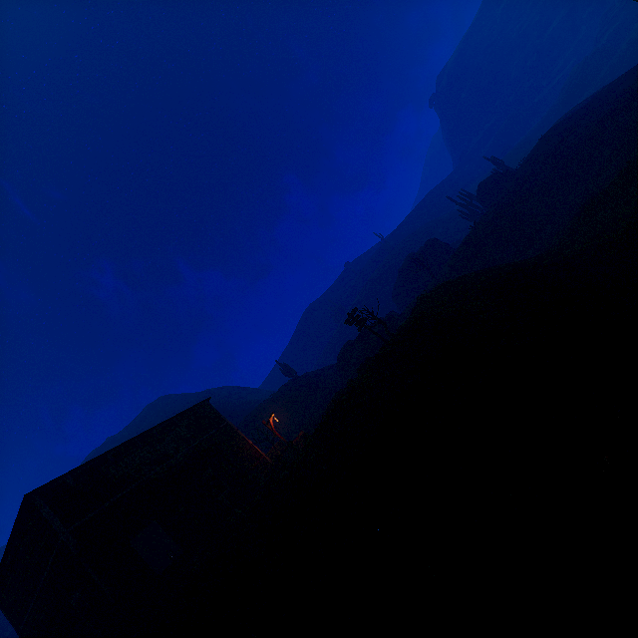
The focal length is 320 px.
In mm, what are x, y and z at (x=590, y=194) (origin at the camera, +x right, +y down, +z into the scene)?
(20211, -9234, 23734)

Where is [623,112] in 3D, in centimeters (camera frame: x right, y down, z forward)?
(2701, -1835, 2830)

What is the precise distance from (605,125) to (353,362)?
107 feet

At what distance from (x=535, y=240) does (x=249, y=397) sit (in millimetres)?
50220

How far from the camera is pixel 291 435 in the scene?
35.2 meters

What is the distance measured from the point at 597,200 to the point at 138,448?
1202 inches

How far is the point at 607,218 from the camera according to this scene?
16469 millimetres

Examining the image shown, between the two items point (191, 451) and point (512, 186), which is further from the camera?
point (512, 186)

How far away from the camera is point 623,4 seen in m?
69.4

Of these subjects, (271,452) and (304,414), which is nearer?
(271,452)

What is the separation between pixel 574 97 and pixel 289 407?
83539mm

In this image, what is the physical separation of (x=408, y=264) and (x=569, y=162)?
70.2 ft

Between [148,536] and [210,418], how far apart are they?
854 centimetres

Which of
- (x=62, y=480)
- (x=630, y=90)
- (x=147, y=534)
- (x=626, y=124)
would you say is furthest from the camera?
(x=630, y=90)

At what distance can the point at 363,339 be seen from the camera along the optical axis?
120 ft

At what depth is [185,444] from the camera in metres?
18.2

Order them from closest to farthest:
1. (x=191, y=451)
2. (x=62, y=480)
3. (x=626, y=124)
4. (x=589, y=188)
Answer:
(x=62, y=480) → (x=191, y=451) → (x=589, y=188) → (x=626, y=124)

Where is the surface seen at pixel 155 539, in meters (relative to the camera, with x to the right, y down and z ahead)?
(-10.59, 14.27, 20.61)

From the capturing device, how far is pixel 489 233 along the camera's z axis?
109 feet

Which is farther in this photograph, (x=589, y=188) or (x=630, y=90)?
(x=630, y=90)

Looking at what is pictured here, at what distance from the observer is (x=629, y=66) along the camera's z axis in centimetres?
5625

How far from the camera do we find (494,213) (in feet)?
115

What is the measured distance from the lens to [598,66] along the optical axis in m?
63.0
